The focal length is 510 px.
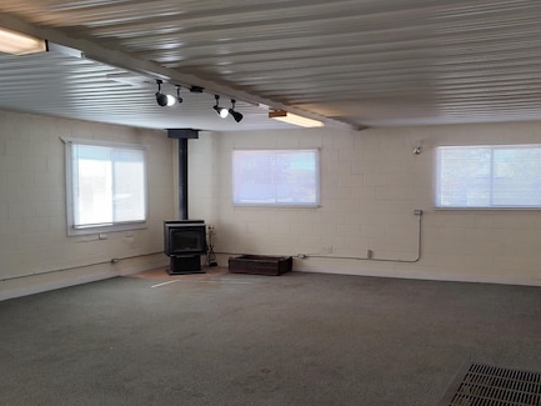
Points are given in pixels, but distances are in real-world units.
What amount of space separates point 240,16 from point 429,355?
3.01m

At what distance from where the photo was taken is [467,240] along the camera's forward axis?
24.2 feet

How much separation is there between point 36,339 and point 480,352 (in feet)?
13.1

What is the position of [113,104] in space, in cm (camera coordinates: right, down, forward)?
(-177, -112, 603)

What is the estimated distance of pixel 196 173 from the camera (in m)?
9.33

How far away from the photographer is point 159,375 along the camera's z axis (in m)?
3.86

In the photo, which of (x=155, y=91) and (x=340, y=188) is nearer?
(x=155, y=91)

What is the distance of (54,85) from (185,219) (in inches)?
165

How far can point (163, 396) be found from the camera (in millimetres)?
3469

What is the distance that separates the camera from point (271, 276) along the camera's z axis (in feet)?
26.3

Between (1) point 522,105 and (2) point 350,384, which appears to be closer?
(2) point 350,384

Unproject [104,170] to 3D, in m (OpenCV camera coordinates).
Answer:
(-2.51, -0.49, 8.06)

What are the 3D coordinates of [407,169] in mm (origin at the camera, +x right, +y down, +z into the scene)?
(2125, -520, 7762)

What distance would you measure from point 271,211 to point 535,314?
4573 mm

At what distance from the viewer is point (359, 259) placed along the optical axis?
8.15 m

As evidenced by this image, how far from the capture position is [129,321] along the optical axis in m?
5.48

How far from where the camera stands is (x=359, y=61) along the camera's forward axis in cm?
387

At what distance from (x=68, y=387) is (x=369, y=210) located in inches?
213

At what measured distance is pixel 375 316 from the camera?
548cm

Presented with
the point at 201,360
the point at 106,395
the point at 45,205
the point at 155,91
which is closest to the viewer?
the point at 106,395

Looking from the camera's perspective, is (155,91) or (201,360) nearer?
(201,360)

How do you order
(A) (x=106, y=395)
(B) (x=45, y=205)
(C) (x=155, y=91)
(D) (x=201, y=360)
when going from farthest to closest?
(B) (x=45, y=205) → (C) (x=155, y=91) → (D) (x=201, y=360) → (A) (x=106, y=395)

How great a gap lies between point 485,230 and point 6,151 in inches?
257
